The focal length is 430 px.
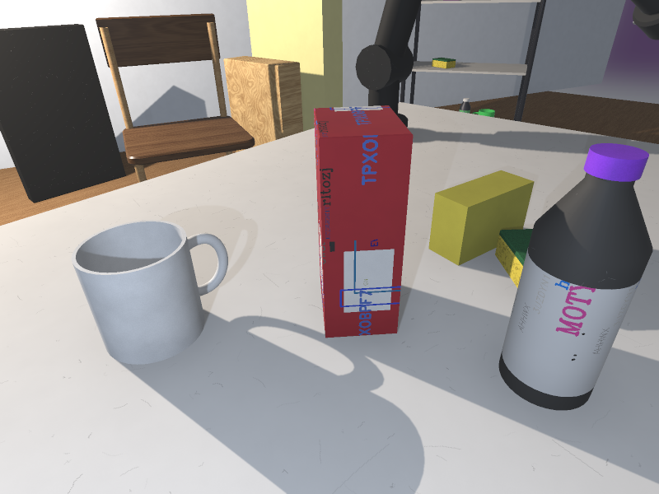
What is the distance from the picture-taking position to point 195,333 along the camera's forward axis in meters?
0.39

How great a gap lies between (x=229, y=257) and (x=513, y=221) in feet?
1.13

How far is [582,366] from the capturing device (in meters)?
0.29

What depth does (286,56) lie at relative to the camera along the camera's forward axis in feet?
6.83

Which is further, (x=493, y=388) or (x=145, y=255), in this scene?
(x=145, y=255)

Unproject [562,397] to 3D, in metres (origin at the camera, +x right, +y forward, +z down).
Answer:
(0.169, 0.311, 0.109)

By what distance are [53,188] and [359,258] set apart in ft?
8.02

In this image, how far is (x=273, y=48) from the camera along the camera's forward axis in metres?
2.12

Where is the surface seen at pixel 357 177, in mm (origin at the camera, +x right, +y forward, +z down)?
(21, 311, -51)

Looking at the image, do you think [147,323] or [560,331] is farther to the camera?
[147,323]

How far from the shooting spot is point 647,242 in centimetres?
25.8

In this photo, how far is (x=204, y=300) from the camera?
0.44 metres

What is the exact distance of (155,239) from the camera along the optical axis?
40.1 cm

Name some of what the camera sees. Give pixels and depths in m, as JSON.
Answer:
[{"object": "mug", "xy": [147, 295], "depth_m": 0.336}, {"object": "box", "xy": [361, 216], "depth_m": 0.327}, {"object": "block", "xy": [478, 215], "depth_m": 0.465}, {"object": "bottle", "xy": [577, 282], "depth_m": 0.264}]

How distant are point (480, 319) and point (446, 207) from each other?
133mm

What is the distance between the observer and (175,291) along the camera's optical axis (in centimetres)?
35.1

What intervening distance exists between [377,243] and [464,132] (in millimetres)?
685

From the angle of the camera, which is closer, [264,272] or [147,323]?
[147,323]
